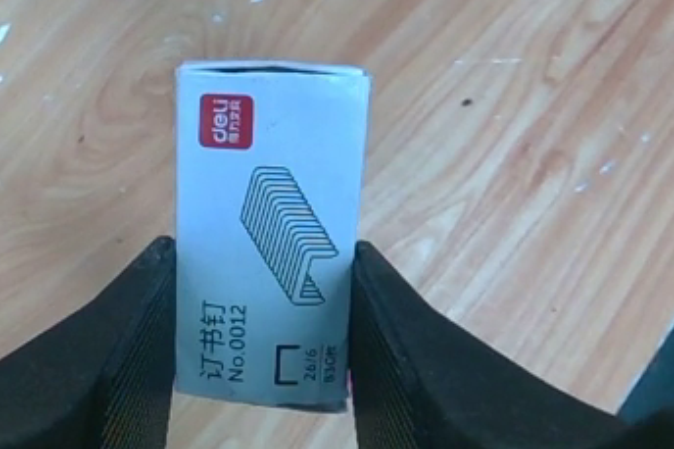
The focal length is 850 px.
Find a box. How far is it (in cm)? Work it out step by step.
Pixel: (271, 114)
Edges: (249, 402), (275, 62)
Span in pixels = √((275 - 249)² + (402 - 62)²) = 341 px
True span ≈ 5.5 cm
Distance from the camera = focal length · true span / span in pixels = 850 · 5.5 / 341 = 13.7 cm
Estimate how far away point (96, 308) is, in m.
0.108
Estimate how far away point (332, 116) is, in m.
0.130
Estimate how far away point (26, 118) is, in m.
0.248
